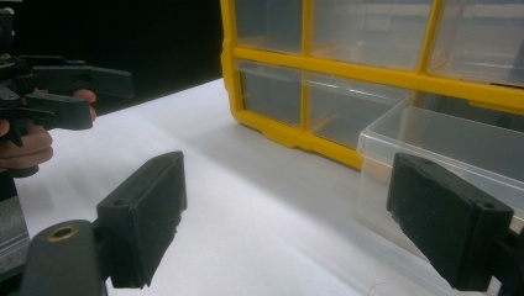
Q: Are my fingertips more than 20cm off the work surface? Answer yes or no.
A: no
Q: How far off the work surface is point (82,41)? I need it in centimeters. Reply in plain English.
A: It's 12.4cm up.
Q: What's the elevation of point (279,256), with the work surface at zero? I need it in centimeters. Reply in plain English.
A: It's 0.0cm up.
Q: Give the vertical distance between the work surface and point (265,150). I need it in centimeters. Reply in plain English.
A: Its height is 0.0cm.
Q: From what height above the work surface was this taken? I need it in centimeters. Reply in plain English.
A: The camera is at 19.2cm.
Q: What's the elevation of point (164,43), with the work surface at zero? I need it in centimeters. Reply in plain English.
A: It's 9.7cm up.
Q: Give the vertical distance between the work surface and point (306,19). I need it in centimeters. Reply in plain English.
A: It's 15.8cm up.
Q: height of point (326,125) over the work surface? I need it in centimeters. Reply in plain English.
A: It's 4.2cm up.
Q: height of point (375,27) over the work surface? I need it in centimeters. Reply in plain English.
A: It's 15.3cm up.
